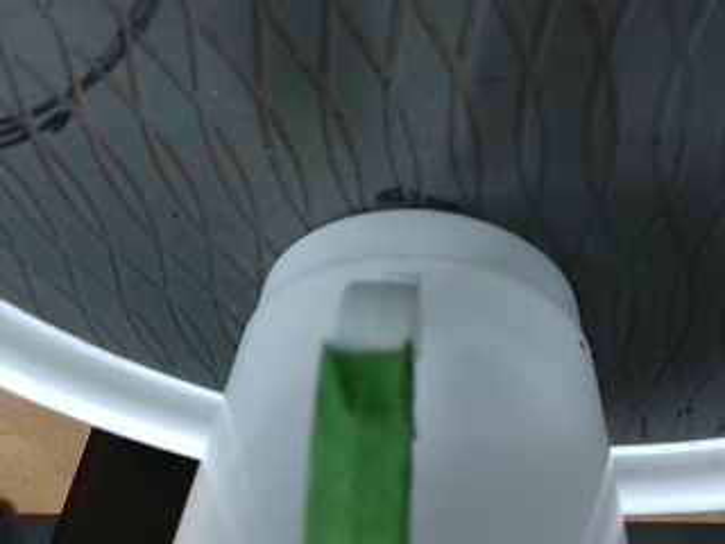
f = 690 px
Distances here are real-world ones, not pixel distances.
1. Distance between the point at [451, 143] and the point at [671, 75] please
Around 3.2 cm
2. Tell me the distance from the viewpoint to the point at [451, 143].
Around 10.8 cm
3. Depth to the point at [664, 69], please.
Around 9.5 cm
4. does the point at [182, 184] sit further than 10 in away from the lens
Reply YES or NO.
NO
